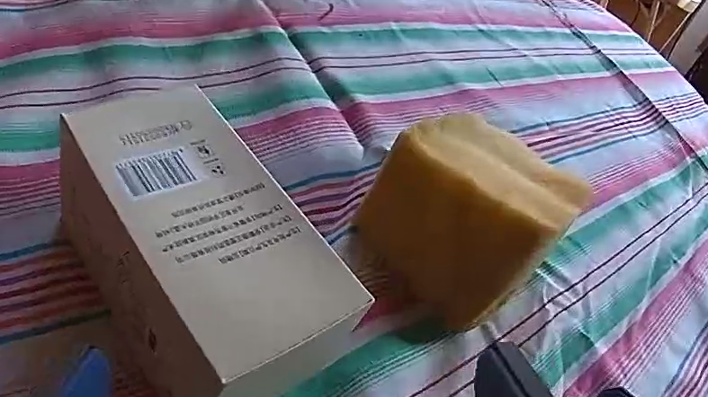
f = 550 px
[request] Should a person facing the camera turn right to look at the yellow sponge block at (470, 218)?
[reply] No.
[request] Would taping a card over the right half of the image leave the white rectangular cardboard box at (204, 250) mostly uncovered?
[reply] Yes.
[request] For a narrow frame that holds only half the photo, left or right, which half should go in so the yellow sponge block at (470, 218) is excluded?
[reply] Left.
